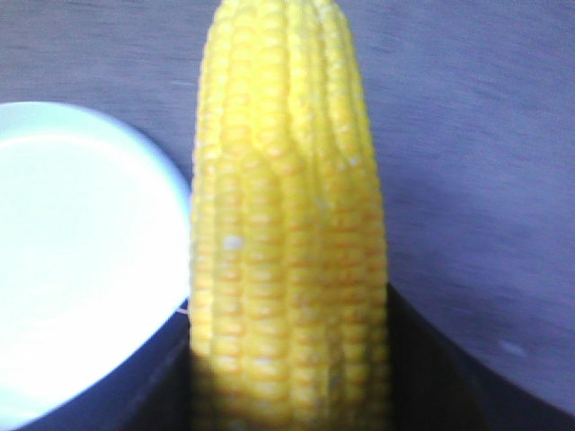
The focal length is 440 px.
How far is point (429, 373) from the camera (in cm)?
7.8
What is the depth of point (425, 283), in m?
0.250
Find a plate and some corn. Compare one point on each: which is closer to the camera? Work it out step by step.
Plate: pixel (94, 206), depth ≈ 25.3 cm
Corn: pixel (290, 355), depth ≈ 7.9 cm
Depths: 7.9 < 25.3
Closer to the camera: corn
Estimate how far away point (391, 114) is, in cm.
27.4
